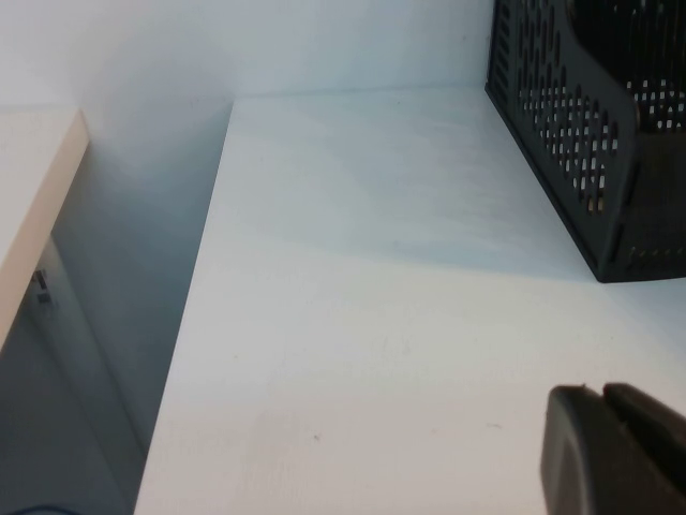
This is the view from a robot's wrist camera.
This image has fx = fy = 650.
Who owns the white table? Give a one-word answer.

Unknown

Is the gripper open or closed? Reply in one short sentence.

The gripper looks closed, with its fingers together or nearly so.

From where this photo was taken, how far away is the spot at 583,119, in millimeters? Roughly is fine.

380

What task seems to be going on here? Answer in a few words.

Unclear; nothing being handled

